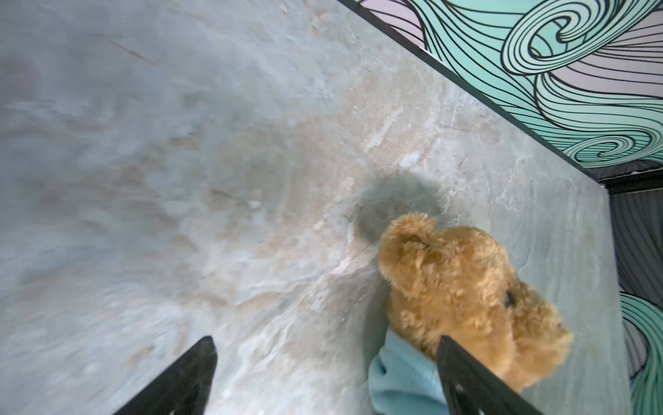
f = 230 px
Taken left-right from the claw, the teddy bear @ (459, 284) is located 91 mm right.
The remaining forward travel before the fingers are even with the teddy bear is 57 mm.
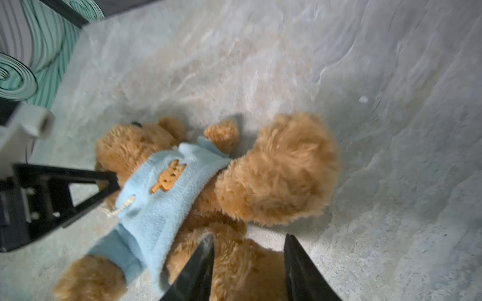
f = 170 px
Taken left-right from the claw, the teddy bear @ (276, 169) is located 23 mm right.
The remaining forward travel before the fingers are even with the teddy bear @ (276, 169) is 44 mm.
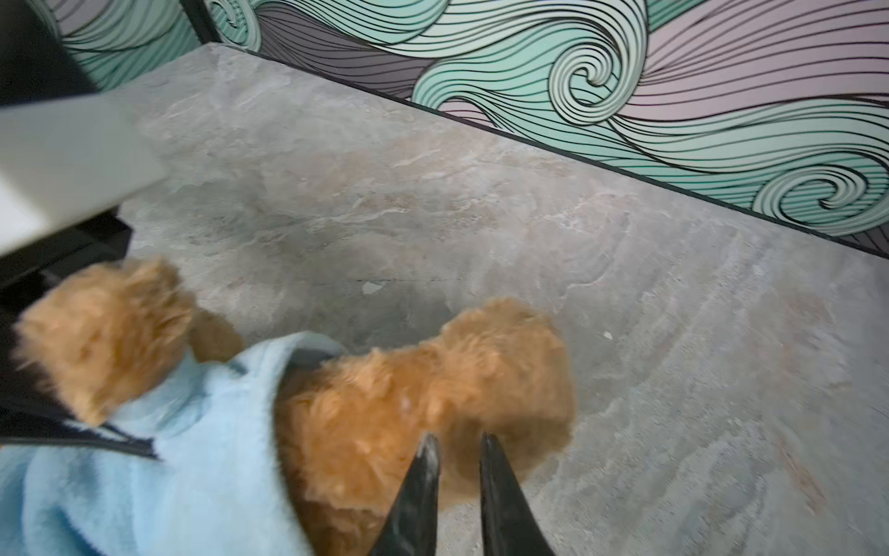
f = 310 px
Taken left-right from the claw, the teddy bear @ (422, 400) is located 10 mm left.
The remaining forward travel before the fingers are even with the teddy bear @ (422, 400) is 14 mm.
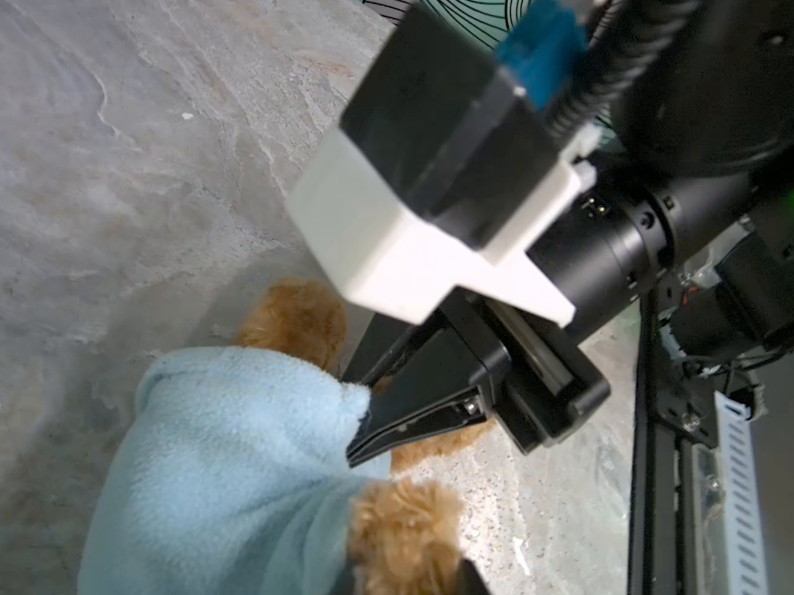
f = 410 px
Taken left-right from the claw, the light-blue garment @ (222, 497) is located 54 mm left.
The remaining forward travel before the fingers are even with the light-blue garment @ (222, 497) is 30 mm.
